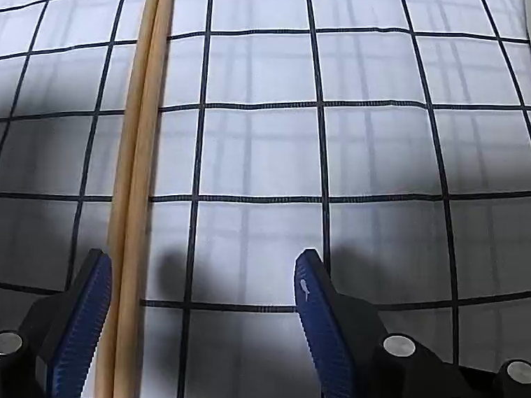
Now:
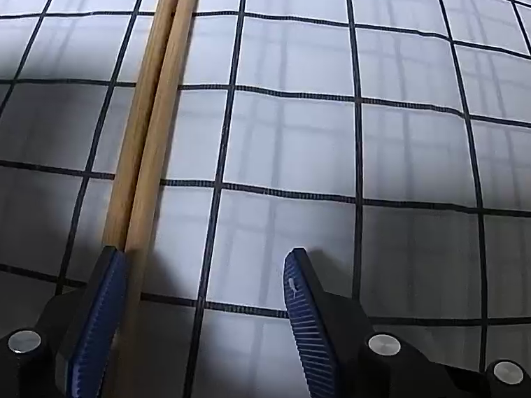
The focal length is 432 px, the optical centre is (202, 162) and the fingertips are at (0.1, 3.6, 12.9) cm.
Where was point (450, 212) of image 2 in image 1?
[415, 201]
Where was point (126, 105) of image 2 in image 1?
[113, 132]
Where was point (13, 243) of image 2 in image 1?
[24, 266]
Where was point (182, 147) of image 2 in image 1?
[165, 165]
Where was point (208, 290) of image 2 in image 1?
[193, 292]
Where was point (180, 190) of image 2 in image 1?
[166, 205]
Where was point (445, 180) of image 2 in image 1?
[410, 171]
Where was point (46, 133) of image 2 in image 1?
[43, 164]
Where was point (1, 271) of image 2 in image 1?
[18, 291]
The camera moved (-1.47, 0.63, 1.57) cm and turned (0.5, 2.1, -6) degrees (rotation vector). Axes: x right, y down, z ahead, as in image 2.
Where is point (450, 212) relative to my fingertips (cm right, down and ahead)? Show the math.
Match in image 1: (415, 201)
Lens distortion: too large to triangulate
Depth ≈ 12.9 cm
Right of the camera ≈ 8.4 cm
Down from the camera ≈ 1.7 cm
From the fingertips = (right, down, depth) − fingertips = (8.4, 1.7, 12.9) − (0.1, 3.6, 12.9) = (8.3, -1.9, 0.0) cm
If I closed now, would that point be between the fingertips? no
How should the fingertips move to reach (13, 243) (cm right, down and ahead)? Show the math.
Match in image 1: (24, 266)
Lens distortion: too large to triangulate
Depth ≈ 13.9 cm
Right of the camera ≈ -6.6 cm
Down from the camera ≈ 2.8 cm
From the fingertips = (right, down, depth) − fingertips = (-6.6, 2.8, 13.9) − (0.1, 3.6, 12.9) = (-6.7, -0.8, 1.0) cm
If I closed now, would that point be between the fingertips? no
